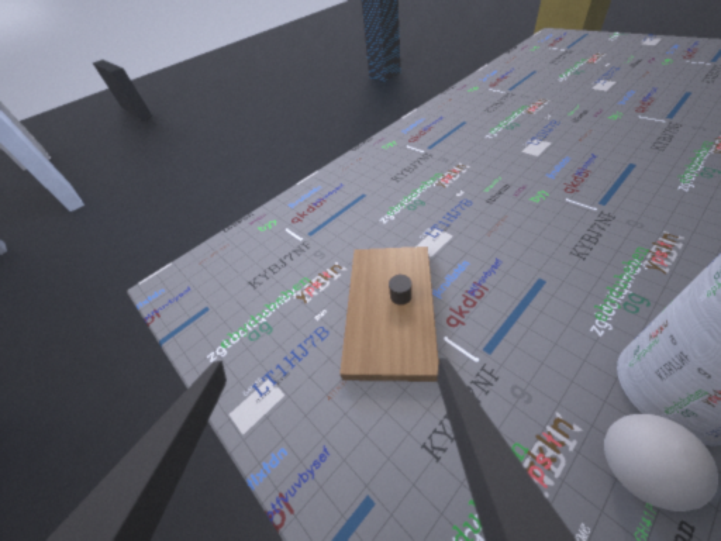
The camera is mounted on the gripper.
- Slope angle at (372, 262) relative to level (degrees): 0 deg
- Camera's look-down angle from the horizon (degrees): 48 deg
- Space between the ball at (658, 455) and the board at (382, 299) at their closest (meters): 0.09 m
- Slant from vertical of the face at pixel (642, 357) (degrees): 0 deg
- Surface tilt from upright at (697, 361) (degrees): 0 deg
